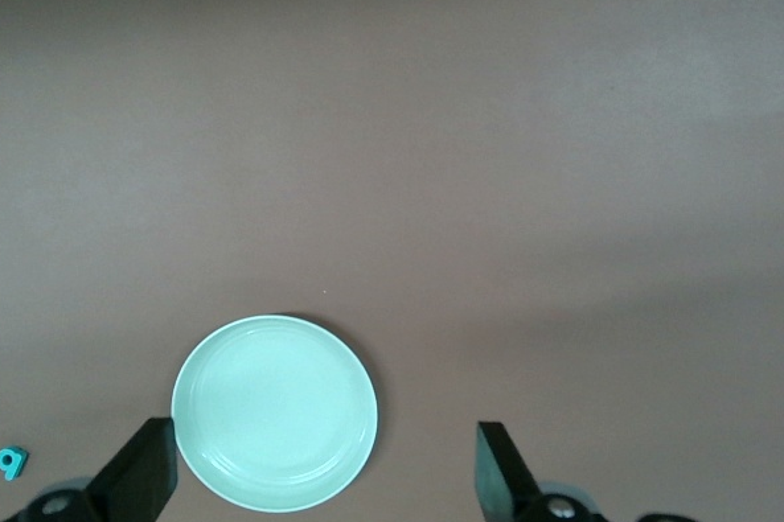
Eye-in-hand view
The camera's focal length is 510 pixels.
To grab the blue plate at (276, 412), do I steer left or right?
Left
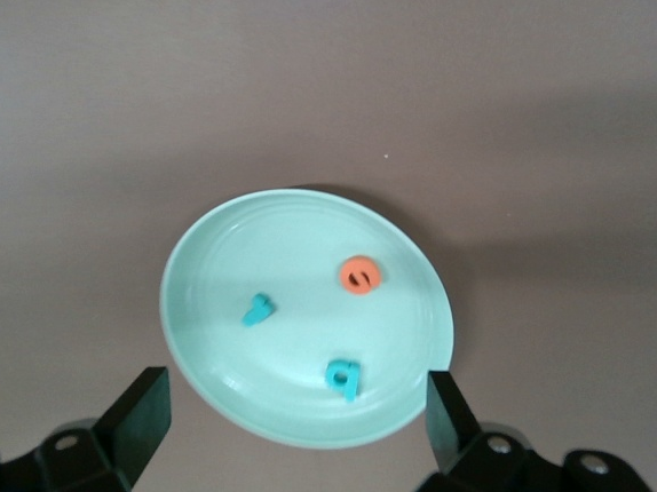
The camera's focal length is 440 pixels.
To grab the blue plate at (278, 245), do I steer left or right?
Left
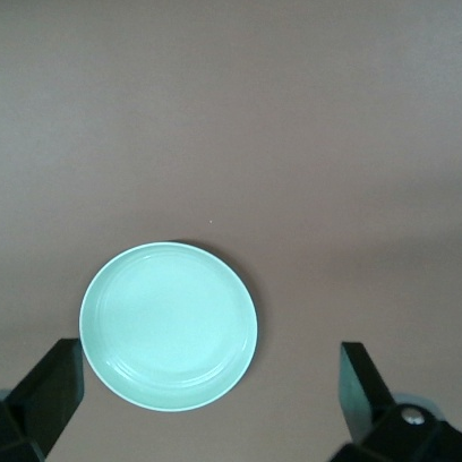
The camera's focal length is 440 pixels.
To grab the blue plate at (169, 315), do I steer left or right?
Left
